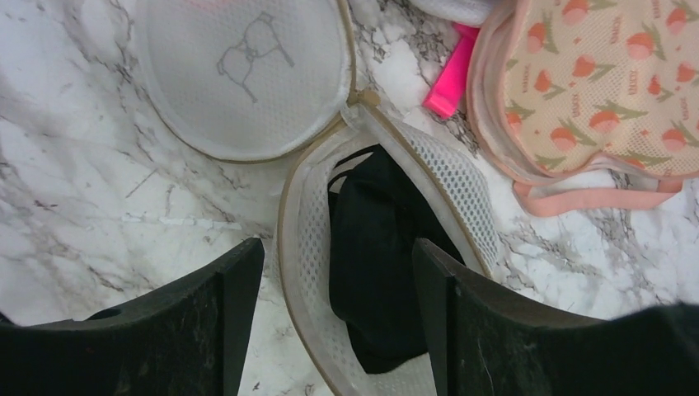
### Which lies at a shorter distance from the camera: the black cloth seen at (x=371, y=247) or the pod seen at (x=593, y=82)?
black cloth

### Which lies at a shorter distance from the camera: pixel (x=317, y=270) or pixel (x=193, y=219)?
pixel (x=317, y=270)

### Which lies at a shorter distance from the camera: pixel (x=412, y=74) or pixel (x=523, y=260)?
pixel (x=412, y=74)

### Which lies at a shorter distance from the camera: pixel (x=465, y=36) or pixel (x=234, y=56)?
pixel (x=234, y=56)

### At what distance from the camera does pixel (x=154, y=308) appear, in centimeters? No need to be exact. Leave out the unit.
8

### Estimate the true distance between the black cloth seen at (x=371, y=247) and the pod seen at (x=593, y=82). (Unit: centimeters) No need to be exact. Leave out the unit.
27

